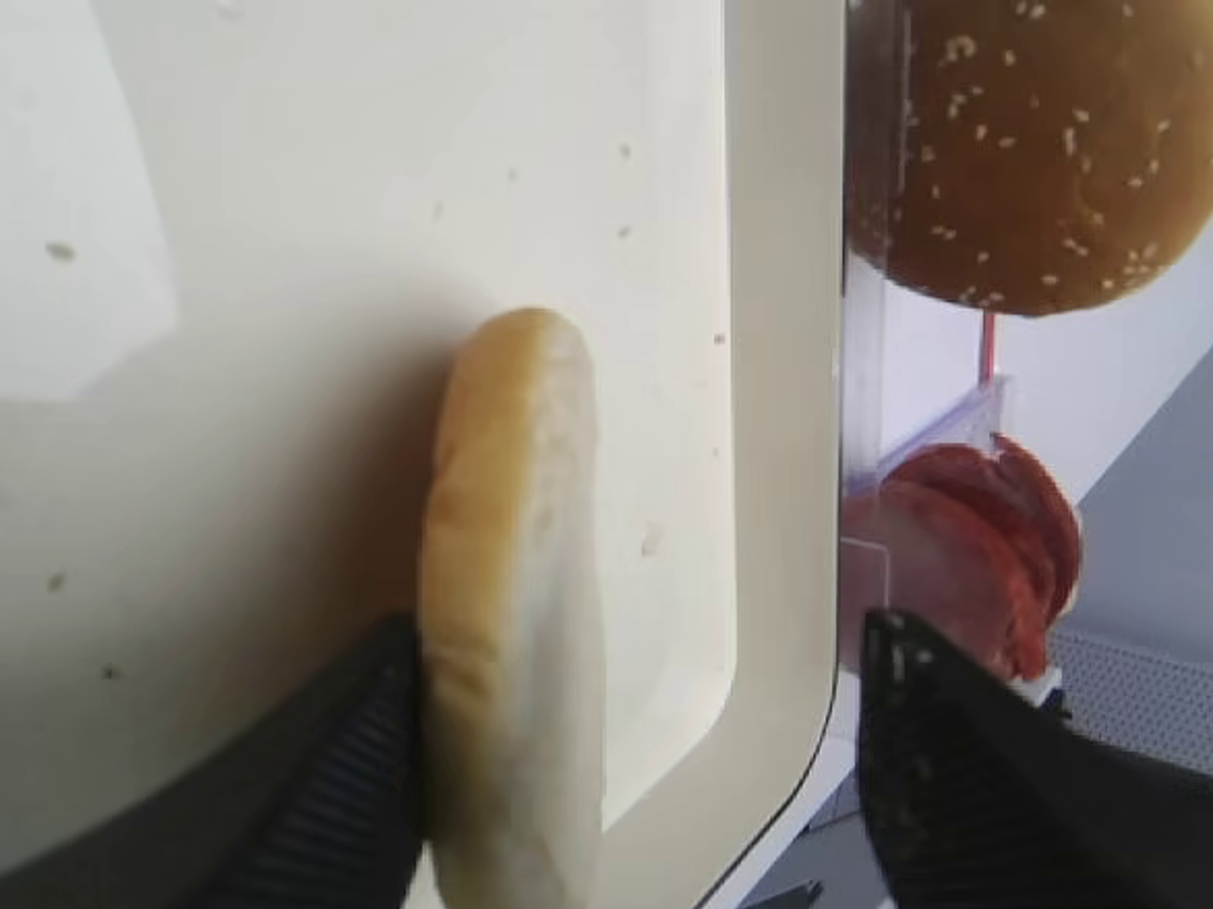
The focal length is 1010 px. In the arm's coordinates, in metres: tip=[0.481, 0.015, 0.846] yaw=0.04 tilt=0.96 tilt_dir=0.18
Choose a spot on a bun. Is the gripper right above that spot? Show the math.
Bun: at (1048, 145)
Spot straight below the gripper: (563, 653)
Offset right in the image: about 0.135 m
Offset up in the image: about 0.064 m
Image right, in the arm's axes = (cos(yaw), sin(yaw)) = (cos(0.04), sin(0.04)) = (0.999, 0.040)
Image up, in the arm's axes = (-sin(yaw), cos(yaw)) = (-0.040, 0.999)
Move = offset right * image right + offset up * image up = 0.135 * (0.999, 0.040) + 0.064 * (-0.040, 0.999) = (0.132, 0.069) m
Target = tip + move = (0.481, 0.015) + (0.132, 0.069) = (0.613, 0.084) m
Length of the move = sqrt(0.132^2 + 0.069^2) = 0.149 m
Lined up (within 0.02 m)? 0.149 >= 0.02, so no
